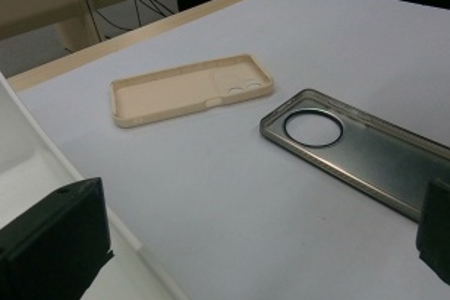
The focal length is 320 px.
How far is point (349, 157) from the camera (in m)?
0.266
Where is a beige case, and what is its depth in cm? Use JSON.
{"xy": [156, 95], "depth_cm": 34.2}
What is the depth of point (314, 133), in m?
0.289
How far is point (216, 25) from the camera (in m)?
0.479
